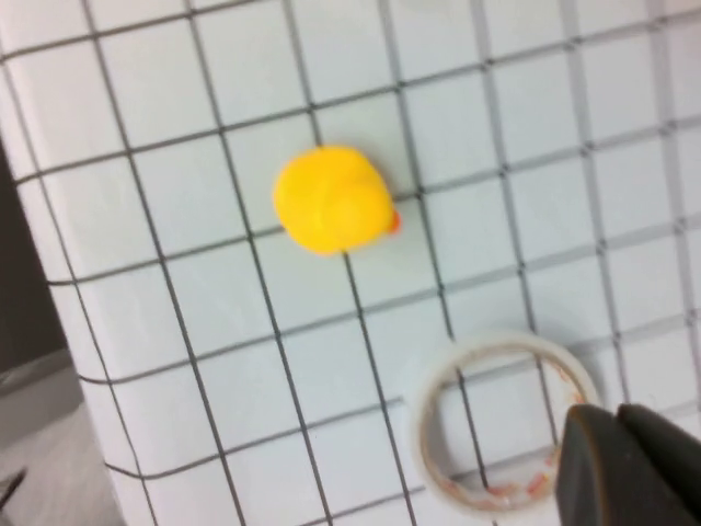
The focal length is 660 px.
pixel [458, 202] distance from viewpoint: 12.7 inches.
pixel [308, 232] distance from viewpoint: 11.5 inches.
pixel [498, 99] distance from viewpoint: 12.5 inches.
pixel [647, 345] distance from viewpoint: 13.9 inches.
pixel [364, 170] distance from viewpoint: 11.4 inches.
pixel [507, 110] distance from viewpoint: 12.5 inches.
